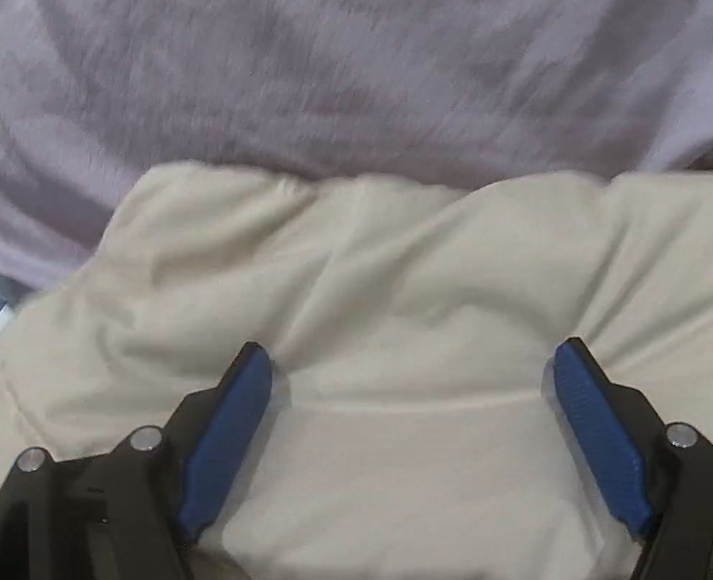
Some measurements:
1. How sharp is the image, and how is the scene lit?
The image is somewhat soft and low in detail, with fairly even, muted lighting and gentle shadows in the folds.
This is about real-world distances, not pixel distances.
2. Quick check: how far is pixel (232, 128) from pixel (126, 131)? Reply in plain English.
That's roughly 6.6cm.
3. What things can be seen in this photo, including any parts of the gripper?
Cream puffy fabric item, greyish-purple cloth, two gripper fingers
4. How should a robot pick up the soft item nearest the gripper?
Close the fingers gently on a fold of the material and lift slowly so it doesn't slip or snag.
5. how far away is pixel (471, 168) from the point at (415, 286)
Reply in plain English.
Just about 8.6cm.
